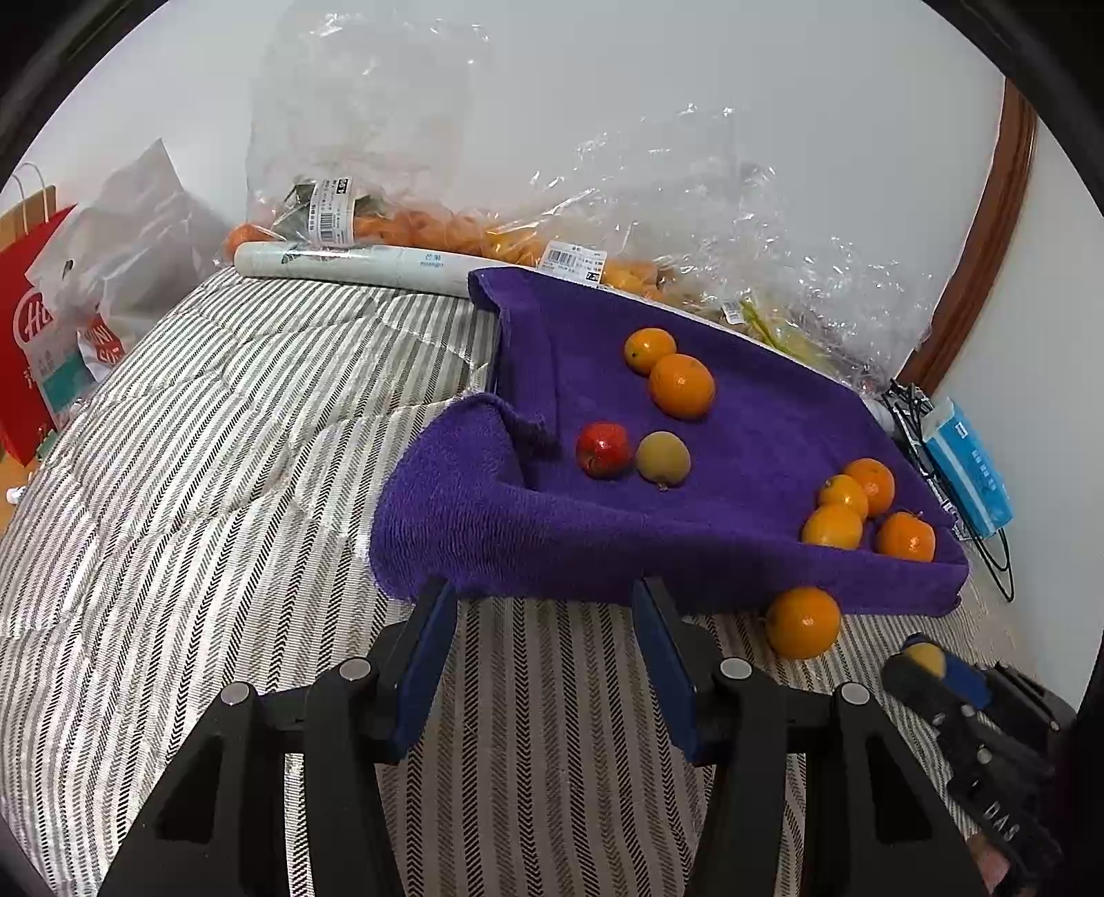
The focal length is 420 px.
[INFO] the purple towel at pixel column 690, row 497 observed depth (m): 0.199
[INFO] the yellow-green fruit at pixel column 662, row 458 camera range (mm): 188
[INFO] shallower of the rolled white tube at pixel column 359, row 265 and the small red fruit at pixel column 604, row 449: small red fruit
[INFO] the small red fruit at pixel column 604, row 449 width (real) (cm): 2.5
